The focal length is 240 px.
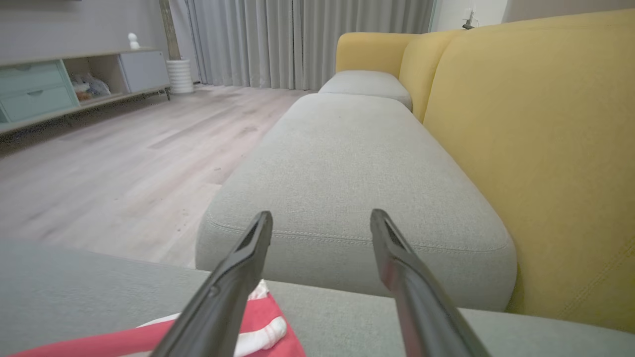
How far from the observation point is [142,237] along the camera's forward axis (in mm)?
837

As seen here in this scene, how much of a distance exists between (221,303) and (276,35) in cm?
358.3

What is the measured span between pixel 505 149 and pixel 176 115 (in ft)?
7.625

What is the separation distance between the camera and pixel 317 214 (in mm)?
407

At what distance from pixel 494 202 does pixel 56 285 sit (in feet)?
2.332

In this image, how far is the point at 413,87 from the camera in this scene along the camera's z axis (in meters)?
1.444

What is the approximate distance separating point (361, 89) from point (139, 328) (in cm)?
152.1

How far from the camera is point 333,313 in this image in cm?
23.4

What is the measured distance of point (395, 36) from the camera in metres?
2.108

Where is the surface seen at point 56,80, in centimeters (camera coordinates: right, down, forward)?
(-172.1, -78.5, 151.3)

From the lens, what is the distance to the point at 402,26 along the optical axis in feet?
8.907

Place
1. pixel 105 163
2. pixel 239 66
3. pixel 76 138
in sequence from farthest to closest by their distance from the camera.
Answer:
pixel 239 66, pixel 76 138, pixel 105 163

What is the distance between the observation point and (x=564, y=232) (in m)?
0.340

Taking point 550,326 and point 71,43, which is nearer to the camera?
point 550,326

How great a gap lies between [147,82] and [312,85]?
1850 millimetres

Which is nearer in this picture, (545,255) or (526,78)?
(545,255)

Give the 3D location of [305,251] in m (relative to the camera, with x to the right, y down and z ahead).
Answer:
(-0.020, 0.084, 0.391)

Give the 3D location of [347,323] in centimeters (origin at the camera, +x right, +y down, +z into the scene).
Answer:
(2.7, 11.5, 22.6)

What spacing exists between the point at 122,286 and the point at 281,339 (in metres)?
0.184

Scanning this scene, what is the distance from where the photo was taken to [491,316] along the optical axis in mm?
257

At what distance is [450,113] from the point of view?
86.0cm

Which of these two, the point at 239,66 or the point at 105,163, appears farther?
the point at 239,66

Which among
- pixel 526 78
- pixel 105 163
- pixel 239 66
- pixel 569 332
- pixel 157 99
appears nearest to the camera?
pixel 569 332
